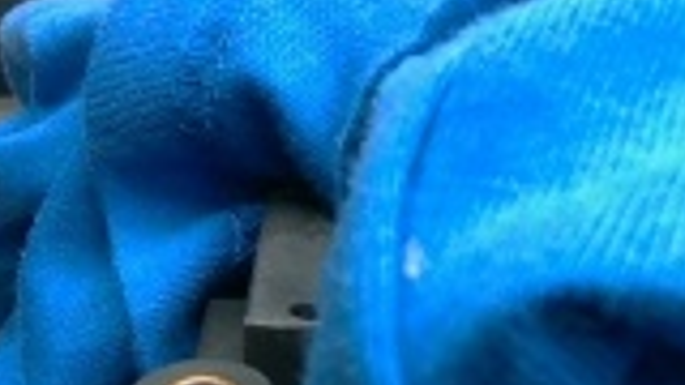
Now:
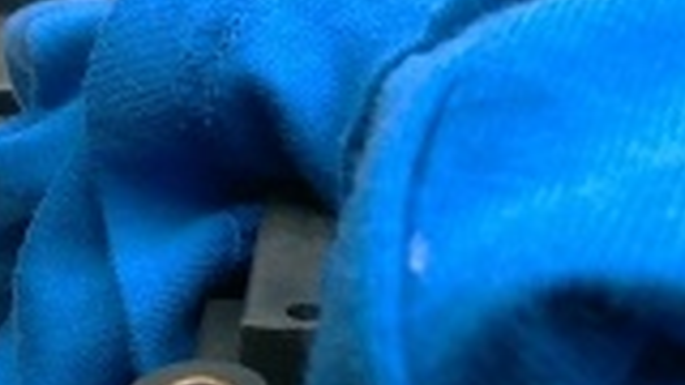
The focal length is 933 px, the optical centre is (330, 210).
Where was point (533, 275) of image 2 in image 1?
moved
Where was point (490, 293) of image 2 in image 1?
moved
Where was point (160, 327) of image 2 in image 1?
moved
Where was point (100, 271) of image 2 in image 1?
moved
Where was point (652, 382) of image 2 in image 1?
on the gripper
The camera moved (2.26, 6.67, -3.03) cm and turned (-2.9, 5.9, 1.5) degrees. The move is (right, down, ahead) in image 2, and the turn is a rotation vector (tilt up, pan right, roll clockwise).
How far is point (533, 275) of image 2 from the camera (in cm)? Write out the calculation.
Match in image 1: it moved, so can't triangulate
Depth ≈ 5.9 cm
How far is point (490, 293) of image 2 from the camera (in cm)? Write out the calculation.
Match in image 1: it moved, so can't triangulate
Depth ≈ 5.9 cm
